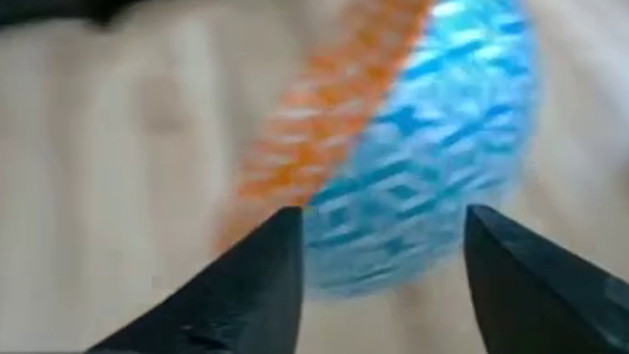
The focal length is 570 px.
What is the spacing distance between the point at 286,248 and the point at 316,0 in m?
0.49

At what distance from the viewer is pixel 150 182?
413 millimetres

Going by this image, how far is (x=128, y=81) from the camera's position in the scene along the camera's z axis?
1.599ft

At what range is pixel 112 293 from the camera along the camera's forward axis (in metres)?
0.36

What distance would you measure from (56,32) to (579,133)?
18.63 inches

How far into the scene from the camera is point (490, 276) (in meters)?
0.09

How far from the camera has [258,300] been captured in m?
0.07

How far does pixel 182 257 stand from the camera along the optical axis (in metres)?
0.37

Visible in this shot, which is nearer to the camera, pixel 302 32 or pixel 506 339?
pixel 506 339

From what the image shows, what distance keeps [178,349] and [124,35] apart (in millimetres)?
521

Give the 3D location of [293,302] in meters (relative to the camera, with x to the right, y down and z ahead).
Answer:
(-0.003, 0.020, 0.093)

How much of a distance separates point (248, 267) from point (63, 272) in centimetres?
32.9

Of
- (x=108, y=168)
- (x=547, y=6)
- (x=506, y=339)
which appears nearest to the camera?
(x=506, y=339)

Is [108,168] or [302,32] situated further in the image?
[302,32]

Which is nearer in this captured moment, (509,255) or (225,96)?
(509,255)

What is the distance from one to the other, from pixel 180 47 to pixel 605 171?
366mm

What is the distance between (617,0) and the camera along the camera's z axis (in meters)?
0.51

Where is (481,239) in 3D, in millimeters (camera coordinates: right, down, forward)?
(28, 10, 93)

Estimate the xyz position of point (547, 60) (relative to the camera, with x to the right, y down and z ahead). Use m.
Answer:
(0.198, -0.099, 0.463)

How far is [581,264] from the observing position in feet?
0.25

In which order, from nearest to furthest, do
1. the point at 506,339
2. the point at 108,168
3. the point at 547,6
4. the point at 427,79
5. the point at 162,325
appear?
the point at 162,325
the point at 506,339
the point at 427,79
the point at 108,168
the point at 547,6

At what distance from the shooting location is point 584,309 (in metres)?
0.07

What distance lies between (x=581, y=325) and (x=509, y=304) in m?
0.02
